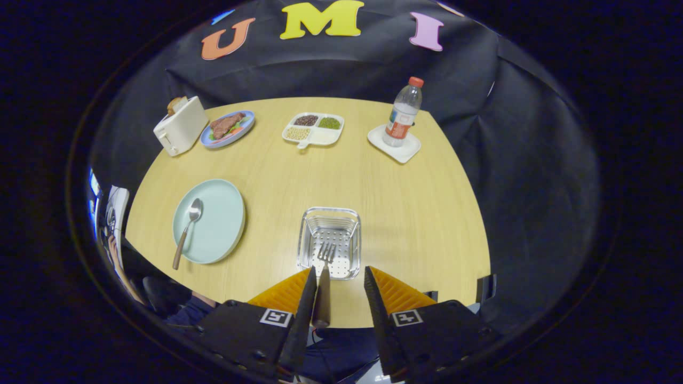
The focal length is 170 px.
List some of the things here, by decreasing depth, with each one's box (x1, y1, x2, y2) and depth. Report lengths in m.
blue oval plate: [200, 110, 255, 148]; 0.456 m
white divided tray: [282, 112, 344, 149]; 0.434 m
cooked meat: [210, 113, 245, 140]; 0.414 m
plastic water bottle: [383, 77, 424, 147]; 0.317 m
silver metal basket: [297, 207, 361, 280]; 0.283 m
light blue plate: [172, 179, 245, 264]; 0.275 m
bread slice: [369, 266, 436, 315]; 0.087 m
bread slice: [247, 268, 311, 313]; 0.086 m

